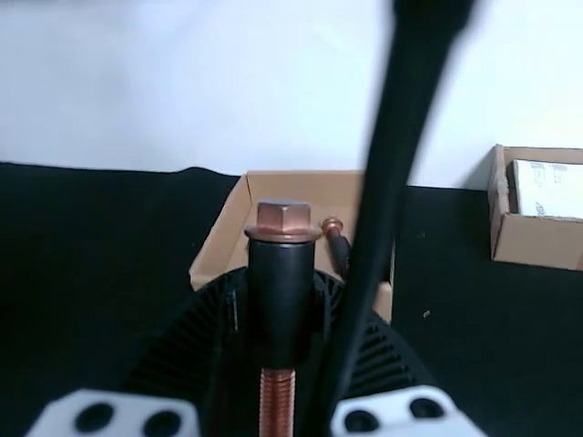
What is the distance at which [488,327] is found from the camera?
30.2cm

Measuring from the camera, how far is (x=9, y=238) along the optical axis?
18.19 inches

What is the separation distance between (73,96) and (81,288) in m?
0.257

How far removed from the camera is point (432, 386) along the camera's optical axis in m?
0.082

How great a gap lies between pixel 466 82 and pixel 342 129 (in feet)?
0.417

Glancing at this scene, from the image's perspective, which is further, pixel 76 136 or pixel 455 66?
pixel 76 136

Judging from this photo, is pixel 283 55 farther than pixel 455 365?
Yes

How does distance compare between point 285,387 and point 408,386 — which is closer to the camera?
point 408,386

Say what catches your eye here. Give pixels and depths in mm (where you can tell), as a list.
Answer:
- black sleeve [278,291]: 112 mm
- copper bolt [281,219]: 111 mm
- cable [392,182]

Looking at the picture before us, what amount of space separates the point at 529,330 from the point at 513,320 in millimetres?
12

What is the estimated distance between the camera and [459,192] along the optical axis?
439mm

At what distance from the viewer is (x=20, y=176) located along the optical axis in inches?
22.78

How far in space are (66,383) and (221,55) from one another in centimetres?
32.7

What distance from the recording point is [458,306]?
32.0 cm

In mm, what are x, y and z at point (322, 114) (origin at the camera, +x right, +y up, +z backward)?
(23, 111, -435)

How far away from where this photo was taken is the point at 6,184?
0.566m

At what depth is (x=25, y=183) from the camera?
559mm

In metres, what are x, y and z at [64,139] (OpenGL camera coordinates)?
(-0.319, 0.107, -0.555)
